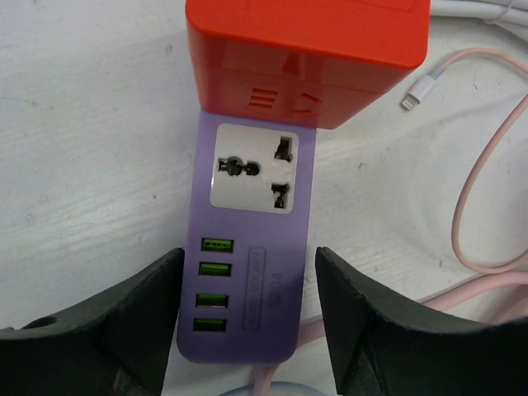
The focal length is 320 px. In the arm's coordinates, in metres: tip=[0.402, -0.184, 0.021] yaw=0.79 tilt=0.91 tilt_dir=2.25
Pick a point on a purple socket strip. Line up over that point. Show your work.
Purple socket strip: pixel (256, 330)
Going straight down, the gripper lands at: (251, 253)
Gap right in the image ≈ 0.001 m
Gap up in the image ≈ -0.029 m
Image right, in the arm's axes = (cos(yaw), sin(yaw)) = (cos(0.79), sin(0.79)) = (0.704, 0.710)
Image up, in the arm's axes = (-sin(yaw), cos(yaw)) = (-0.710, 0.704)
Move = gap right × image right + gap up × image up = 0.001 × (0.704, 0.710) + (-0.029) × (-0.710, 0.704) = (0.021, -0.020) m
Goal = tip + move = (0.402, -0.184) + (0.021, -0.020) = (0.423, -0.204) m
Length of the move = √(0.021² + (-0.020)²) = 0.029 m
Lined up to begin with (within 0.02 m)? 0.029 ≥ 0.02, so no
